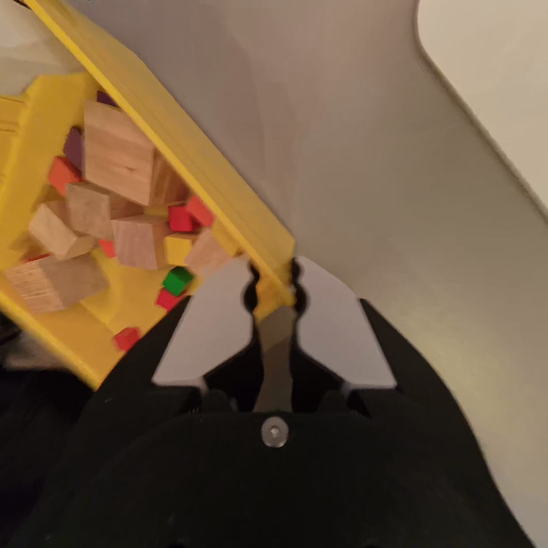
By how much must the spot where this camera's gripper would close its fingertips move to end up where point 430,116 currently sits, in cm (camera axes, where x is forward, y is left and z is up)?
(0.5, -10.1, 9.2)

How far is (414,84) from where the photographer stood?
145 millimetres

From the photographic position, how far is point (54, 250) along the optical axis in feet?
0.708

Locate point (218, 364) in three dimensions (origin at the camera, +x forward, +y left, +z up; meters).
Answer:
(0.067, 0.016, -0.026)

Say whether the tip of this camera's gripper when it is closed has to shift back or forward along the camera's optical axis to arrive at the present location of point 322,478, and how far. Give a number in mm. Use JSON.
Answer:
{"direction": "back", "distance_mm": 101}

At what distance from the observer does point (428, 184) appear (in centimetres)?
16.3

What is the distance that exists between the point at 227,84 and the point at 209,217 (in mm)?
97

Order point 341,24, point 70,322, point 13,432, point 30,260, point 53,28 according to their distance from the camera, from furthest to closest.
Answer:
point 13,432 → point 70,322 → point 30,260 → point 341,24 → point 53,28

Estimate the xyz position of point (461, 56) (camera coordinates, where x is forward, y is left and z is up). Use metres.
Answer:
(0.132, -0.108, 0.125)

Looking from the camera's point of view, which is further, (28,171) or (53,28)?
(28,171)

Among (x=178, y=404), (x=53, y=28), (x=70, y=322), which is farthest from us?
(x=70, y=322)

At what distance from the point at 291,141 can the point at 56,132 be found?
18.3 centimetres

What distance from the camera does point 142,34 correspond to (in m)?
0.169

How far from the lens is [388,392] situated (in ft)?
0.202

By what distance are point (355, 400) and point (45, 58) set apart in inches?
7.89

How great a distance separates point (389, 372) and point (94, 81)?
25.6 cm

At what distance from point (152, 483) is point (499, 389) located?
0.292m

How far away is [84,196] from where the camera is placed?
18.6cm

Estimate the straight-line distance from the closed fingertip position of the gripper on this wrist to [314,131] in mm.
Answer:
101

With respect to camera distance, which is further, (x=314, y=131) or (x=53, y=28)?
(x=314, y=131)

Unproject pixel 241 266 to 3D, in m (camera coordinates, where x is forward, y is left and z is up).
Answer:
(0.112, 0.016, 0.004)

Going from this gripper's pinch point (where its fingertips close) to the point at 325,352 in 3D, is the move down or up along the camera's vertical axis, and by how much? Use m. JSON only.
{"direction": "down", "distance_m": 0.034}

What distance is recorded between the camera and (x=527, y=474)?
0.240m

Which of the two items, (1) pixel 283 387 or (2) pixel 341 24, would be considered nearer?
(2) pixel 341 24

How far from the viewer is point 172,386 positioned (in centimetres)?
6.2

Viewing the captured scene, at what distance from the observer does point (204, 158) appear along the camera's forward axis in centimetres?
13.0
